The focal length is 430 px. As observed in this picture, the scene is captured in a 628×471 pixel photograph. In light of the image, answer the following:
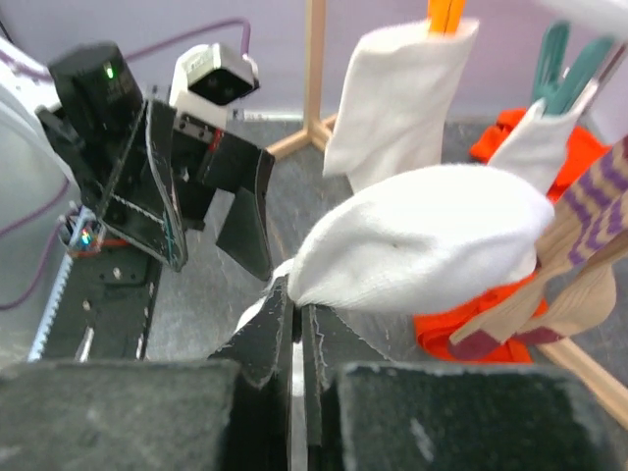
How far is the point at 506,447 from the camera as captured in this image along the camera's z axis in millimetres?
30

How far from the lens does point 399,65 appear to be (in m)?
0.24

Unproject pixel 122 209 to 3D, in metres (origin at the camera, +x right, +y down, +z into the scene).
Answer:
(-0.142, -0.019, 0.310)

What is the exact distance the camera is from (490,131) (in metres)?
0.71

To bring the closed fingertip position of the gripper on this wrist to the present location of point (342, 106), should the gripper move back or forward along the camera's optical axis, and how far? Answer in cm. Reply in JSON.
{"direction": "forward", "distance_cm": 10.0}

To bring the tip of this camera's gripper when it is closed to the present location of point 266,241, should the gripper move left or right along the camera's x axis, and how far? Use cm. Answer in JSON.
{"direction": "left", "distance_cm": 3.6}

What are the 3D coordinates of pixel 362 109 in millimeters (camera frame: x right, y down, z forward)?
(29, -76, 257)

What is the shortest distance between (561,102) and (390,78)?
91 mm

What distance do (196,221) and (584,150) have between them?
60.2cm

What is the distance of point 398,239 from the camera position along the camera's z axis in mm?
98

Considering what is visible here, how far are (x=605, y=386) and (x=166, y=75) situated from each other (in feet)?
2.60

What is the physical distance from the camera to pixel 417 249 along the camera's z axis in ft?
0.32

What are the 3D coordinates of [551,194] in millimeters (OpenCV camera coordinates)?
(359, -61, 646)

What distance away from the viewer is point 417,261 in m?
0.10

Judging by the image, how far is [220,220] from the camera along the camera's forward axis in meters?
0.61

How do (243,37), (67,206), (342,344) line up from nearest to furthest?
(342,344)
(67,206)
(243,37)

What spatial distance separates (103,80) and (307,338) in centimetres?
33.2

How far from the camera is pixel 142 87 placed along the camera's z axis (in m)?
0.78

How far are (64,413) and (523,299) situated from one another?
0.42m

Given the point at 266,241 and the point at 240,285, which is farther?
the point at 240,285

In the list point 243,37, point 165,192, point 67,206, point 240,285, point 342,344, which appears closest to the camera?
point 342,344

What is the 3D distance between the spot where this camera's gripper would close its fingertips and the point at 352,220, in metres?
0.06

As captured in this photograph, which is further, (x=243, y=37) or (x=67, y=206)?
(x=243, y=37)

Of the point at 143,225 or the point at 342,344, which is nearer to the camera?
the point at 342,344

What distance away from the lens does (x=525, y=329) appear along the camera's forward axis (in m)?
0.45

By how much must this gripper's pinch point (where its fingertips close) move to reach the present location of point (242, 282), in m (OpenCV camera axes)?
(-0.089, 0.044, 0.408)

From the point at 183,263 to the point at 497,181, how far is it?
227 millimetres
